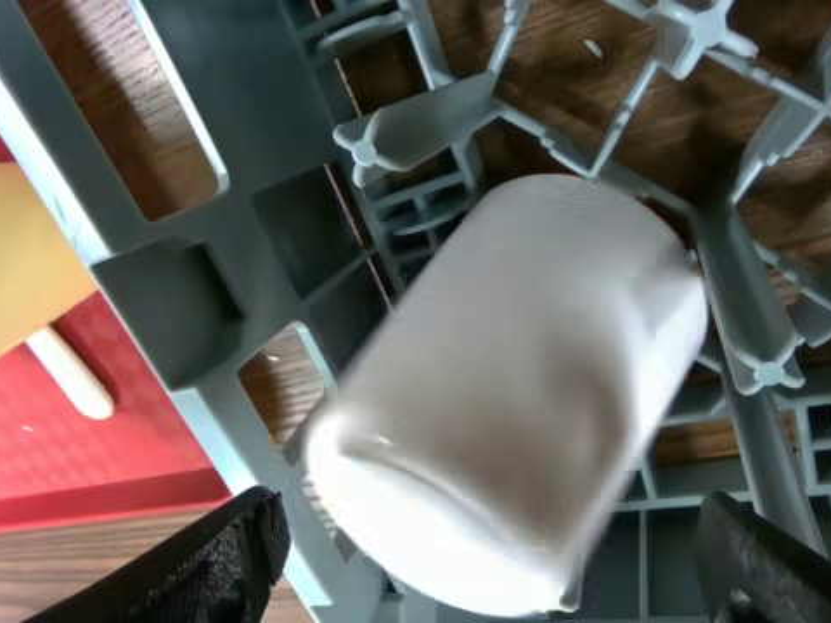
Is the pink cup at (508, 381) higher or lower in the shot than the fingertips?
higher
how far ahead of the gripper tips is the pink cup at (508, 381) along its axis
approximately 1.6 centimeters
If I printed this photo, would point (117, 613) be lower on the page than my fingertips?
yes
